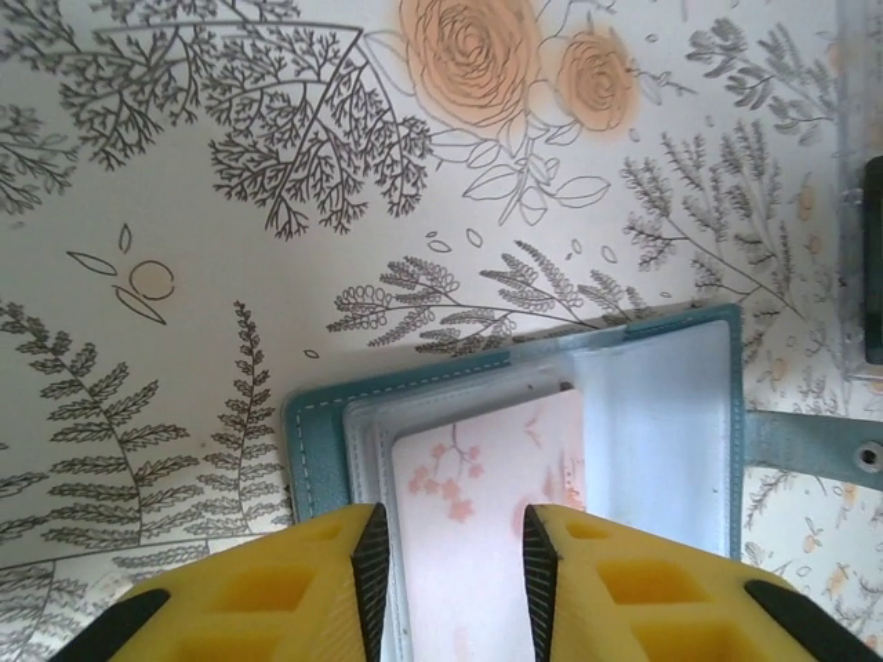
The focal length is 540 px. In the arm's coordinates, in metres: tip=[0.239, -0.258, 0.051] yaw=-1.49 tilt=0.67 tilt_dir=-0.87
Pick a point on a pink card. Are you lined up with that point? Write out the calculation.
Pink card: at (471, 475)
Going straight down, the gripper lands at: (396, 488)
Gap right in the image ≈ 0.019 m
Gap up in the image ≈ -0.001 m
Image right, in the arm's axes = (cos(yaw), sin(yaw)) = (cos(-1.49), sin(-1.49)) = (0.081, -0.997)
Image up, in the arm's axes = (-sin(yaw), cos(yaw)) = (0.997, 0.081)
Move = gap right × image right + gap up × image up = 0.019 × (0.081, -0.997) + (-0.001) × (0.997, 0.081) = (0.001, -0.019) m
Goal = tip + move = (0.239, -0.258) + (0.001, -0.019) = (0.240, -0.277) m
Length of the move = √(0.001² + (-0.019)²) = 0.019 m
Lined up (within 0.02 m)? 0.019 < 0.02, so yes
